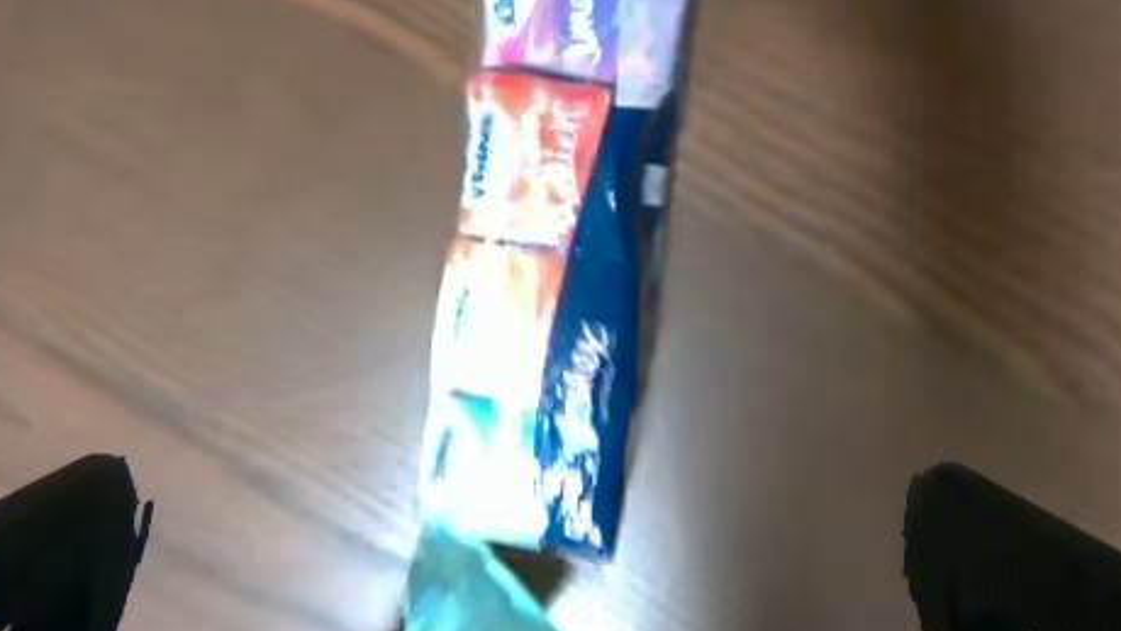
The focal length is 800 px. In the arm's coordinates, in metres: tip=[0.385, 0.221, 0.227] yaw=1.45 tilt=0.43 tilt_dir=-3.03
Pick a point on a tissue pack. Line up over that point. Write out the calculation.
Tissue pack: pixel (554, 222)
Going straight down, the gripper lands at: (571, 308)
Error right in the image ≈ -0.006 m
Error up in the image ≈ 0.028 m
Image right, in the arm's axes = (cos(yaw), sin(yaw)) = (cos(1.45), sin(1.45)) = (0.121, 0.993)
Image up, in the arm's axes = (-sin(yaw), cos(yaw)) = (-0.993, 0.121)
Move = error right × image right + error up × image up = -0.006 × (0.121, 0.993) + 0.028 × (-0.993, 0.121) = (-0.029, -0.003) m
Goal = tip + move = (0.385, 0.221) + (-0.029, -0.003) = (0.356, 0.218) m
Distance to move = √((-0.029)² + (-0.003)²) = 0.029 m
Lined up already (within 0.02 m)? 0.029 ≥ 0.02, so no
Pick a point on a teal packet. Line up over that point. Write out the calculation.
Teal packet: pixel (466, 610)
Going straight down, the gripper lands at: (571, 308)
Error right in the image ≈ -0.041 m
Error up in the image ≈ -0.123 m
Image right, in the arm's axes = (cos(yaw), sin(yaw)) = (cos(1.45), sin(1.45)) = (0.121, 0.993)
Image up, in the arm's axes = (-sin(yaw), cos(yaw)) = (-0.993, 0.121)
Move = error right × image right + error up × image up = -0.041 × (0.121, 0.993) + (-0.123) × (-0.993, 0.121) = (0.117, -0.056) m
Goal = tip + move = (0.385, 0.221) + (0.117, -0.056) = (0.502, 0.165) m
Distance to move = √(0.117² + (-0.056)²) = 0.130 m
Lined up already (within 0.02 m)? 0.130 ≥ 0.02, so no
